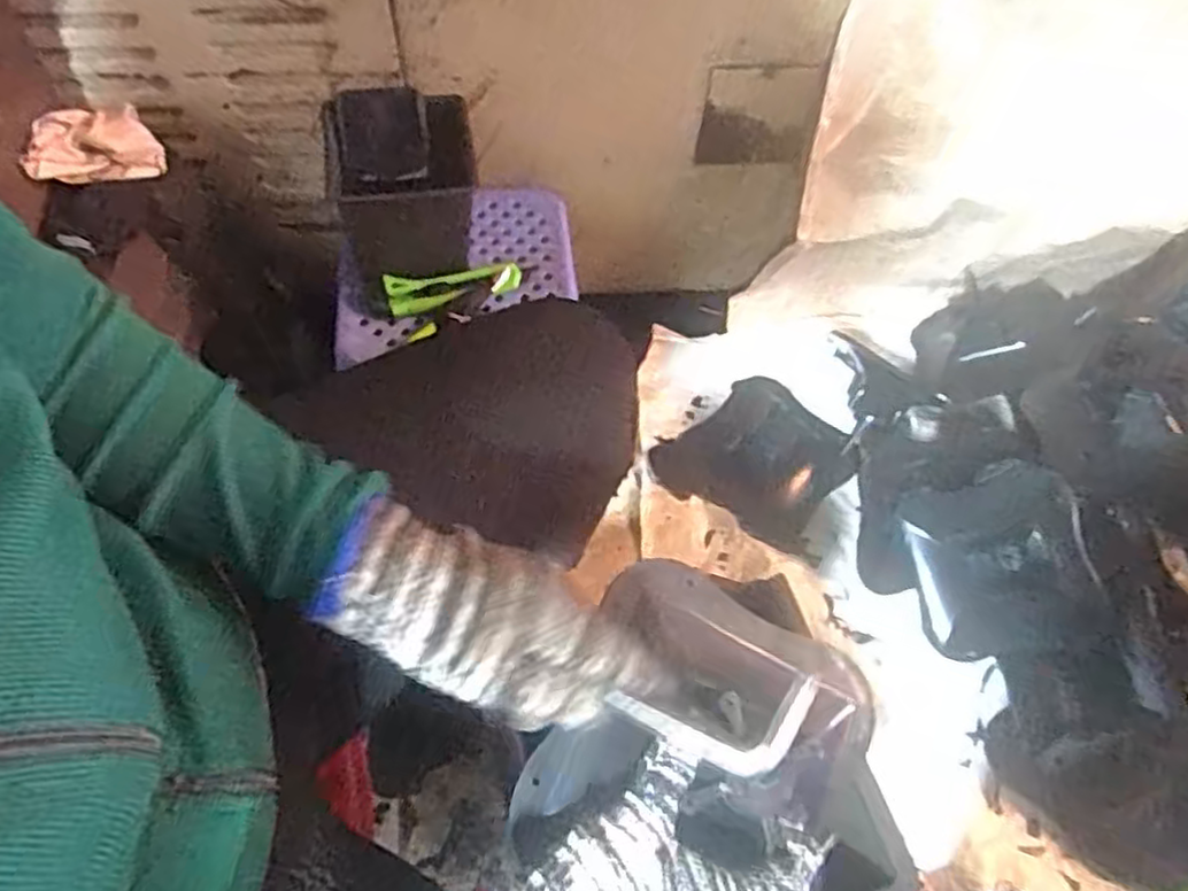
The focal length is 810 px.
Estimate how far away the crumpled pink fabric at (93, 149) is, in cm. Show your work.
Endpoints: (19, 160), (165, 149)
Real size ≈ 12.9 cm
Size in the image = sqrt((165 - 19)^2 + (160 - 149)^2) = 146 px
Depth = focal length * real size / size in the image = 810 * 12.9 / 146 = 71.6 cm
